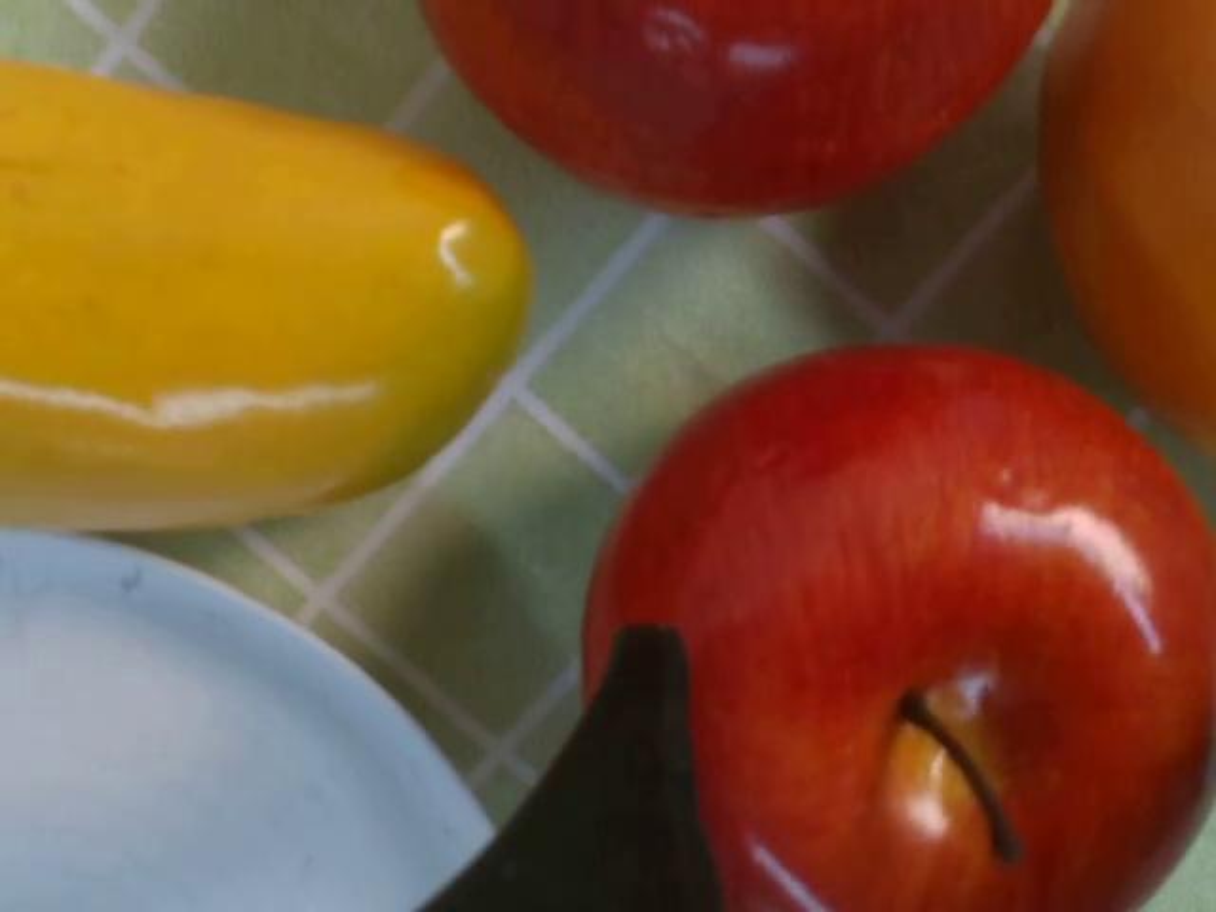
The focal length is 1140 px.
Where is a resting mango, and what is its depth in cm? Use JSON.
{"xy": [263, 304], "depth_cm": 13.0}
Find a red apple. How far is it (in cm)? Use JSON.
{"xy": [931, 574], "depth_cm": 11.9}
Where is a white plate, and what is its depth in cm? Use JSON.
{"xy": [200, 760], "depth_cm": 18.9}
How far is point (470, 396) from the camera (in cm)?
14.4
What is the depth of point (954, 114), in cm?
12.7
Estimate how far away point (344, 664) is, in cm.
17.2
